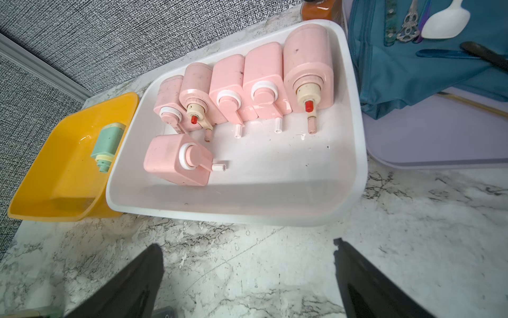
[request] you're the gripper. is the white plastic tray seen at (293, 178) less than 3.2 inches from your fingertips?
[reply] No
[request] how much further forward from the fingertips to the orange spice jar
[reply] Approximately 8.9 inches
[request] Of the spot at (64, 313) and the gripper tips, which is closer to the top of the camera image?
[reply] The gripper tips
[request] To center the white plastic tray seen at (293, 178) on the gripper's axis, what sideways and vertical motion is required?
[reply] 2.4 inches to the right, 1.8 inches down
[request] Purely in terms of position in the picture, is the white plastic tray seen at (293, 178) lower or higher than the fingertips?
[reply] Higher
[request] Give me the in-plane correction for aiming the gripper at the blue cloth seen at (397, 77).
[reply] 6.6 inches to the right, 2.8 inches up
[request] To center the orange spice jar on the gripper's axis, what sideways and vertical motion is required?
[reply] 3.3 inches to the right, 5.5 inches up
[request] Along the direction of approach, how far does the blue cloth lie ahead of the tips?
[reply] Approximately 6.0 inches
